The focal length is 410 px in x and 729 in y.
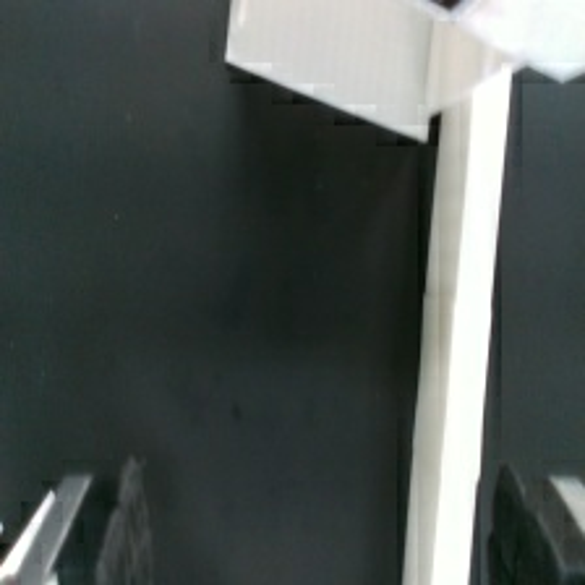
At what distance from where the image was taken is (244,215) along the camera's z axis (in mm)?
214

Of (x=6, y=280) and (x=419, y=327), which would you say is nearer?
(x=6, y=280)

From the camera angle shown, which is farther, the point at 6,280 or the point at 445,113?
the point at 445,113

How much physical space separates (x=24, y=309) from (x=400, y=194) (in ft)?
0.632

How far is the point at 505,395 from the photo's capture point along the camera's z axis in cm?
24.6

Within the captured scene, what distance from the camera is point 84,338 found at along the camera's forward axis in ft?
0.658

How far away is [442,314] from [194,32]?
0.153 metres

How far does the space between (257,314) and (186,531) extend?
72 millimetres

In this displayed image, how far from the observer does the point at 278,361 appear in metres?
0.220

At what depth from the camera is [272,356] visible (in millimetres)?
219

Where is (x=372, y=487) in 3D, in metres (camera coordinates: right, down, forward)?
(0.042, 0.063, 0.232)

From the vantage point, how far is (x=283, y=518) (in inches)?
8.77

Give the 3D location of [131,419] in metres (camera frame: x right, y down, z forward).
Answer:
(-0.082, 0.037, 0.206)

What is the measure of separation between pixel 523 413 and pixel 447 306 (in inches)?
2.91

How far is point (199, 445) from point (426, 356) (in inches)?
5.01

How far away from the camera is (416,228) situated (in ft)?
0.762

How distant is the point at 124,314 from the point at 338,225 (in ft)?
0.369

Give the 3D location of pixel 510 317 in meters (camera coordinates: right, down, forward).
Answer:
(0.127, 0.010, 0.245)

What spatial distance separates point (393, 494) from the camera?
23.4cm

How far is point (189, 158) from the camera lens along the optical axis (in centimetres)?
20.8
